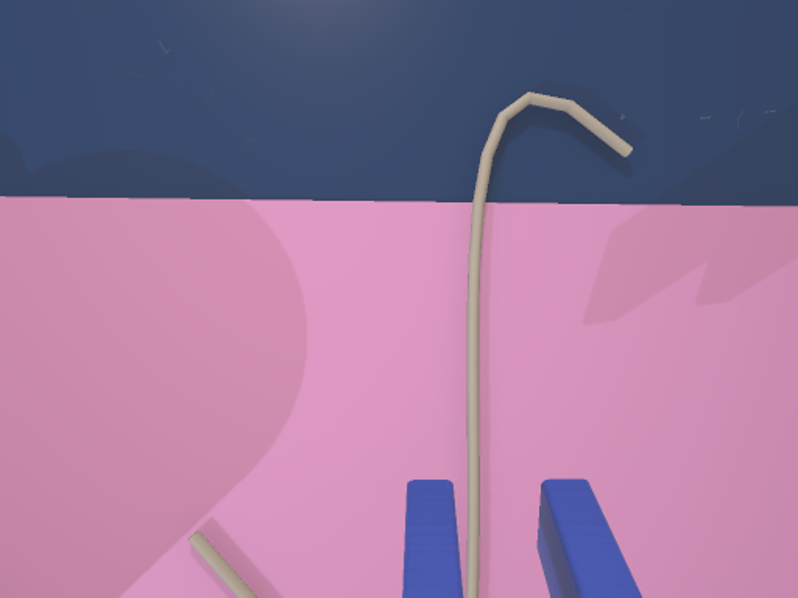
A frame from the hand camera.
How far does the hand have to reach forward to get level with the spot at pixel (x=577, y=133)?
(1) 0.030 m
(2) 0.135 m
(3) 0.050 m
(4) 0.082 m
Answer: (4) 0.082 m
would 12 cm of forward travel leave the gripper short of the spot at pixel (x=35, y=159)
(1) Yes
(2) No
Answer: (2) No
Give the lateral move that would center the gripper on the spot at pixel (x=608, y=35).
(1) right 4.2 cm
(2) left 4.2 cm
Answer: (1) right 4.2 cm
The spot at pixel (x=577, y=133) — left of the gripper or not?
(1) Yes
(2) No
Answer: (2) No
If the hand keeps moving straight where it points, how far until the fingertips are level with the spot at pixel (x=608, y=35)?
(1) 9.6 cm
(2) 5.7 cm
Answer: (1) 9.6 cm
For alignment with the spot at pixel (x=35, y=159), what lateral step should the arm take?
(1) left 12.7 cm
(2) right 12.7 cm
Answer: (1) left 12.7 cm
